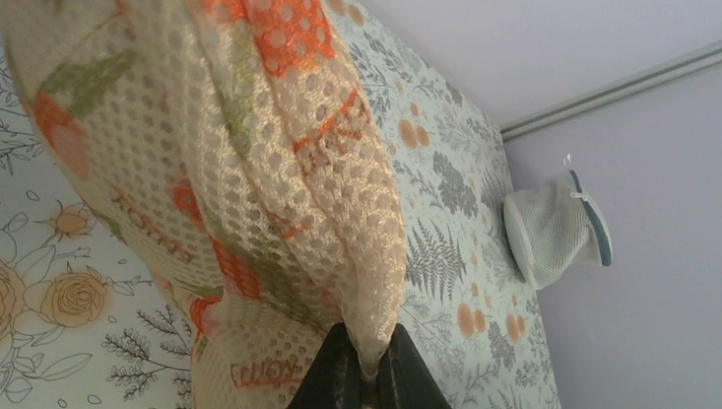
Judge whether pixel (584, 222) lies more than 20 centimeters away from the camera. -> yes
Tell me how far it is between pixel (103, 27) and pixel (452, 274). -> 48.9 centimeters
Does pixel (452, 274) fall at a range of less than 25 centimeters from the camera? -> no
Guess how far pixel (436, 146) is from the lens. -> 59.6 centimeters
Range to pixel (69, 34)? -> 8.2 centimeters
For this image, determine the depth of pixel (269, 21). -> 6.8 centimeters
